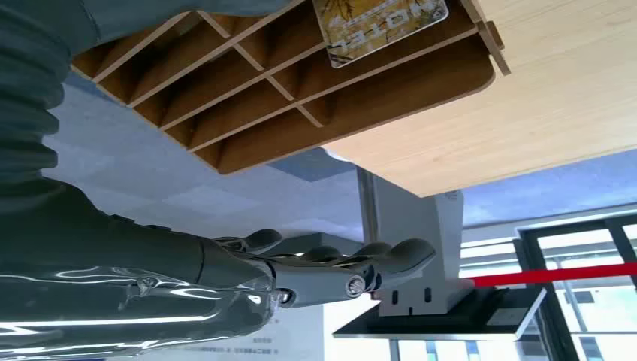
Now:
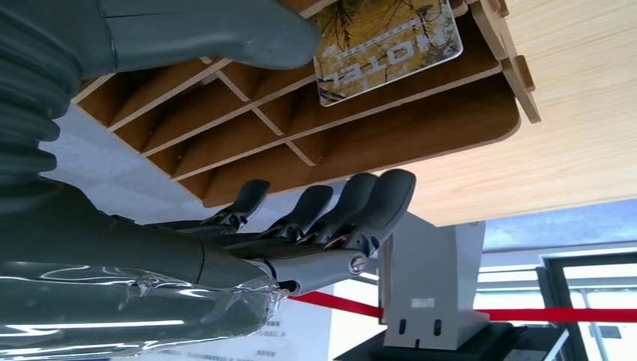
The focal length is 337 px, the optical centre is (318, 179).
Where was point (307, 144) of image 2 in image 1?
[315, 108]
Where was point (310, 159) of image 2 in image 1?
[318, 120]
